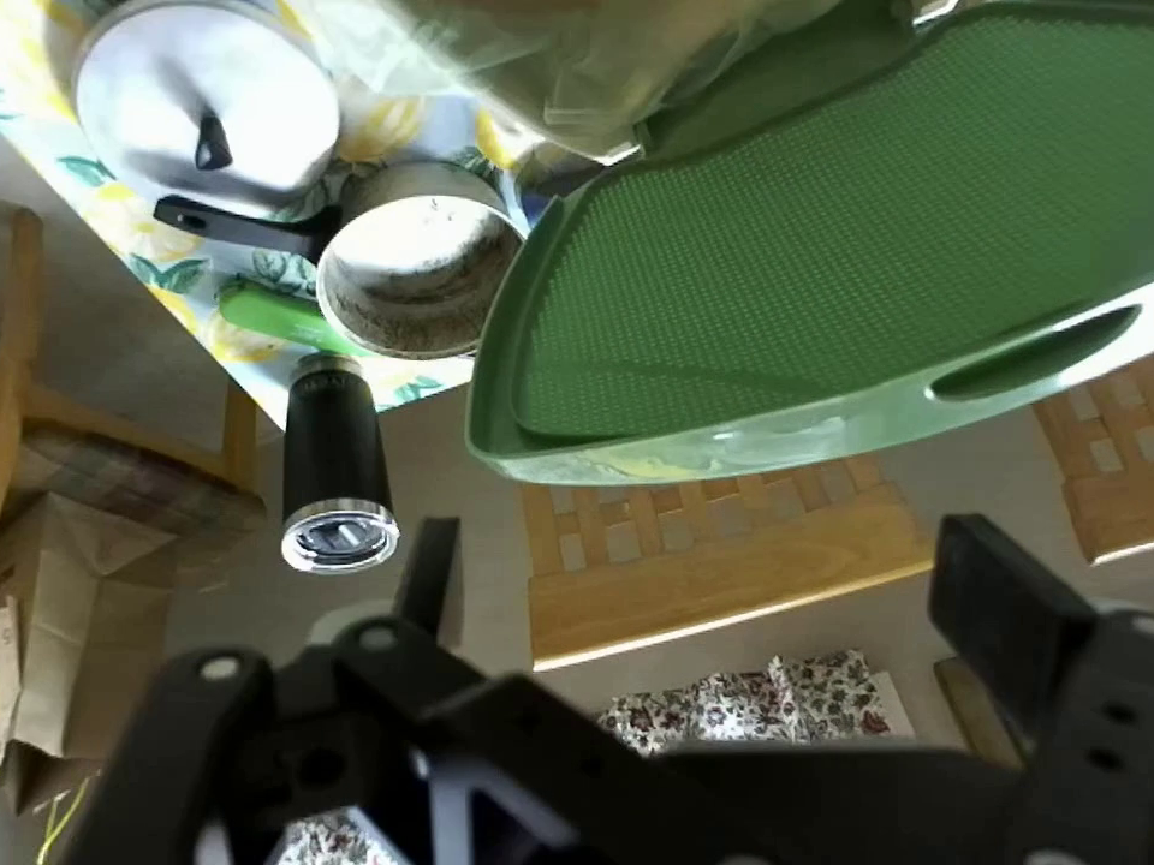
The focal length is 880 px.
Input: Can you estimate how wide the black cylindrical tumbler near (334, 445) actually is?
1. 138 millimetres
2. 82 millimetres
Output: 2
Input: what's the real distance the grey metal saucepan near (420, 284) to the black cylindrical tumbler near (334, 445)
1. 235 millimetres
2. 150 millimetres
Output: 2
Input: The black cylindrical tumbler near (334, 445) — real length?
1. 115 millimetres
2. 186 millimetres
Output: 2
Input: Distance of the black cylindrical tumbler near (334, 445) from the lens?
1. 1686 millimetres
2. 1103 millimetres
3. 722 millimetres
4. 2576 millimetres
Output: 3
